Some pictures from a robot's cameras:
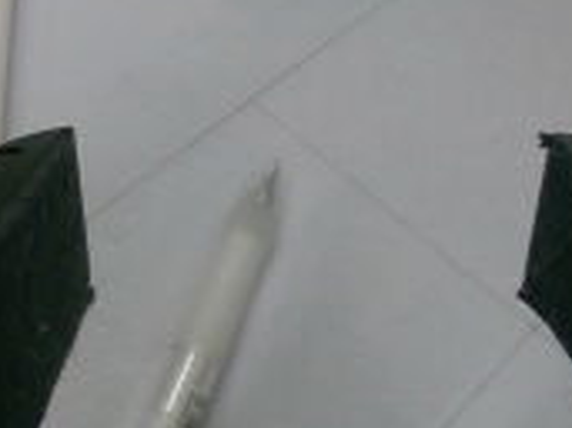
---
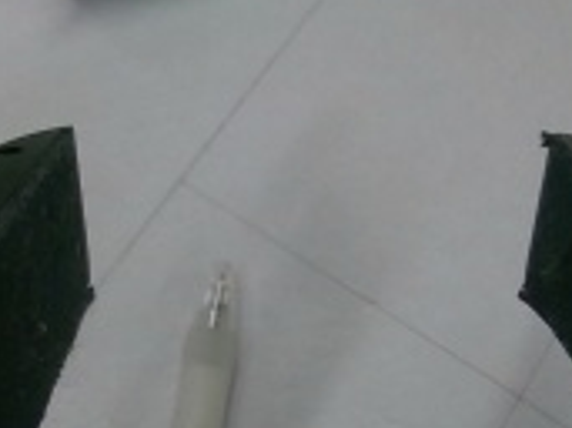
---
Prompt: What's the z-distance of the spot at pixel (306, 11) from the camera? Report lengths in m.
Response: The camera is 0.193 metres from the spot at pixel (306, 11).

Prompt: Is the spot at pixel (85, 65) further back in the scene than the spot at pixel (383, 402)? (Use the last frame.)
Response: yes

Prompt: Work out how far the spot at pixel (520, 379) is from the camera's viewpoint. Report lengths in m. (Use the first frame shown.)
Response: Its depth is about 0.159 metres.

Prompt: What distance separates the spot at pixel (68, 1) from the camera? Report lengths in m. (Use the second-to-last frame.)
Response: Roughly 0.215 metres.

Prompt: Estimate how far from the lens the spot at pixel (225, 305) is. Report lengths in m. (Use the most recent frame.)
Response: 0.162 metres or so.

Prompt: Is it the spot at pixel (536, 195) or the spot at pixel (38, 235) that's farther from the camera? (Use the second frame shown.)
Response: The spot at pixel (536, 195) is deeper.

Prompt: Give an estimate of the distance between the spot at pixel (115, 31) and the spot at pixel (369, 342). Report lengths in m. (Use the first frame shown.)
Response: The distance is about 0.116 metres.

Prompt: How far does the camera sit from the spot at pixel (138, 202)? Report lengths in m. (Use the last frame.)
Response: About 0.175 metres from the camera.

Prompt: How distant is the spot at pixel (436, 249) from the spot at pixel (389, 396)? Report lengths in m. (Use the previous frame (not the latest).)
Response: Approximately 0.039 metres.

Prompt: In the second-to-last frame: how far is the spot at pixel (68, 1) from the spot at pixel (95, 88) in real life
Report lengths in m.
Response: About 0.036 metres apart.

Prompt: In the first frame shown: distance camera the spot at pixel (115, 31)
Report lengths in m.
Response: 0.209 metres.

